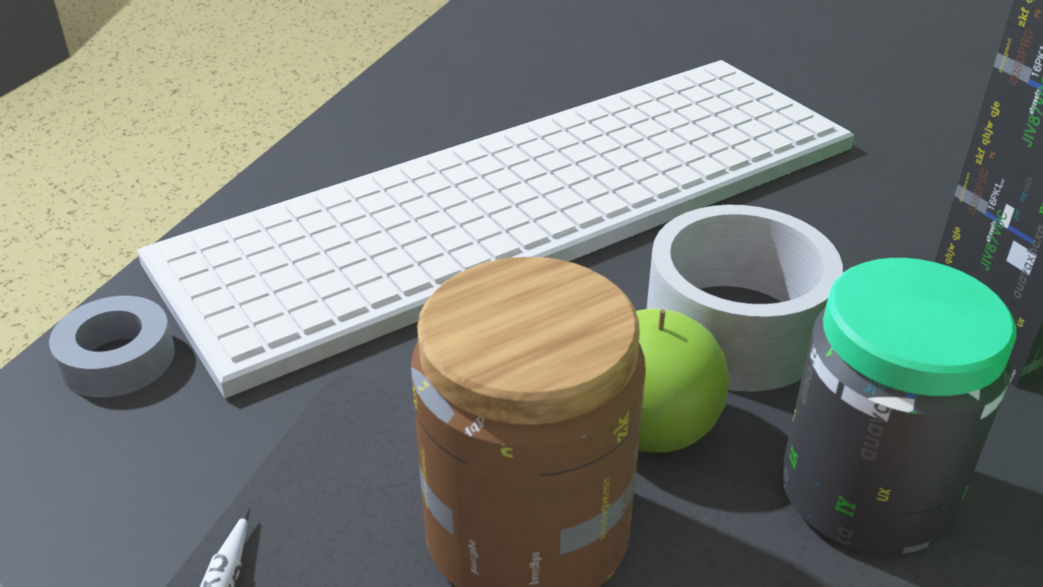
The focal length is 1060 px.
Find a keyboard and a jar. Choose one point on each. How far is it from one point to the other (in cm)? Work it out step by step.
Keyboard: pixel (471, 213), depth ≈ 61.4 cm
Jar: pixel (896, 403), depth ≈ 38.9 cm
Difference in the image plane ≈ 18.8 cm
Depth difference = 61.4 − 38.9 = 22.5 cm
Straight-line distance = √(difference in the image plane² + depth difference²) = √(18.8² + 22.5²) = 29.3 cm
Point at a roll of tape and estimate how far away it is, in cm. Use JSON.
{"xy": [118, 363], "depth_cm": 50.8}
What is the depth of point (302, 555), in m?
0.443
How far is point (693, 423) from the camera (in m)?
0.458
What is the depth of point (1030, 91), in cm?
46.4
